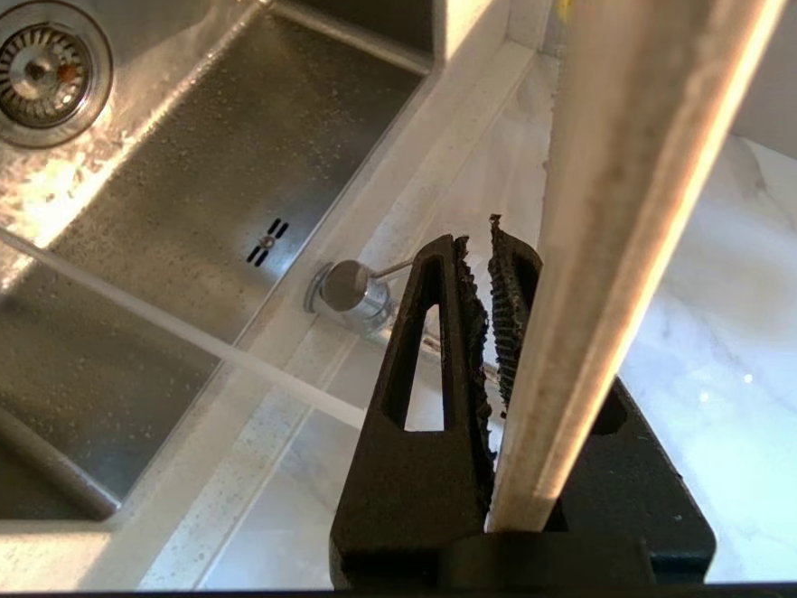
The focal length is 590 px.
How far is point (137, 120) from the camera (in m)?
0.541
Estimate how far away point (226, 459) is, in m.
0.533
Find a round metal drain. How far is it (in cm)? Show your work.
Location: (42, 59)
Opposite edges: (40, 1), (40, 146)
Span in pixels = 146 − 1 = 145 px
Actual span ≈ 11.0 cm
Distance from the camera = focal length × actual span / span in pixels = 590 × 11.0 / 145 = 44.8 cm
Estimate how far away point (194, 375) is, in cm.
47.5
